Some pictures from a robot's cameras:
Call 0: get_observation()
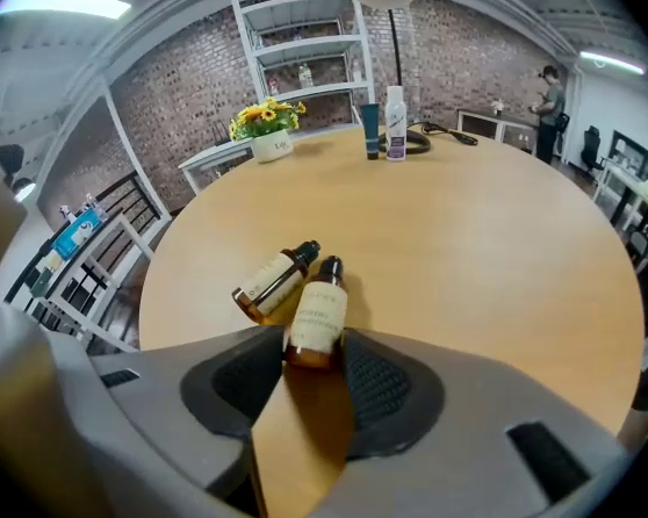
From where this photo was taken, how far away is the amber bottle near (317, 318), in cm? 10.5cm
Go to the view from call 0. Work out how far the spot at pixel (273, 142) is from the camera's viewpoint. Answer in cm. 43.2cm
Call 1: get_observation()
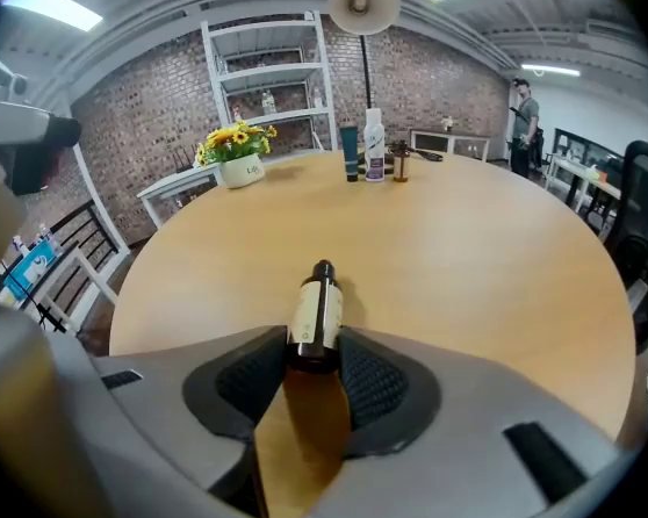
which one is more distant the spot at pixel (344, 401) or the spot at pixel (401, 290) the spot at pixel (401, 290)
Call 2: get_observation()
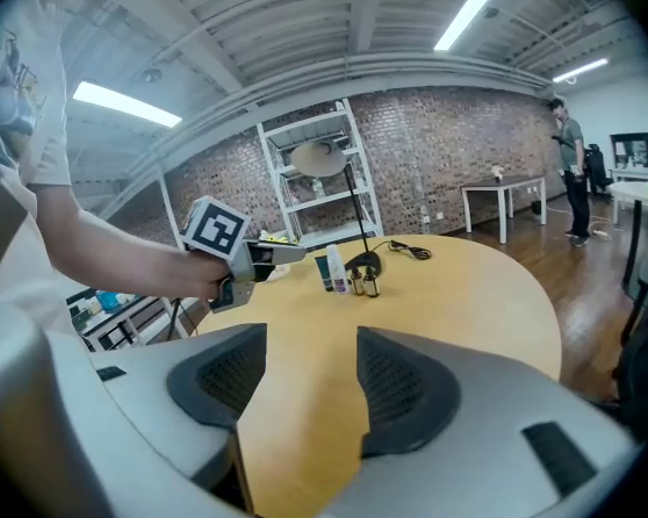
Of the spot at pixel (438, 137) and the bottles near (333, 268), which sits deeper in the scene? the spot at pixel (438, 137)
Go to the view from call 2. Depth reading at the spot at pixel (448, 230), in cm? 241.6cm
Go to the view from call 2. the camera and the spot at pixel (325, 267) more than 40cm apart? yes
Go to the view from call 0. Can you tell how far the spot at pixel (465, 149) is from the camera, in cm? 33.1cm
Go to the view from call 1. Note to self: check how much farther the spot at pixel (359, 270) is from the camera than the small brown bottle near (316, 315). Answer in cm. 5.8cm
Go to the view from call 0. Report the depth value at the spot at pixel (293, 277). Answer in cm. 13.2cm
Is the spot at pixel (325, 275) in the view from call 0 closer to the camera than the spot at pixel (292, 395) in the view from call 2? yes
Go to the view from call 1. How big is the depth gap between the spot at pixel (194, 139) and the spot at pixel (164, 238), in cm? 119.8cm
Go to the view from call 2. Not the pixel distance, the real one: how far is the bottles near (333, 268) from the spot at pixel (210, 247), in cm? 33.1cm
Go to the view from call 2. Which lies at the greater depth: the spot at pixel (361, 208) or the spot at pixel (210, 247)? the spot at pixel (361, 208)
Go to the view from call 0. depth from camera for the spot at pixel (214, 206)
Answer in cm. 31.4cm
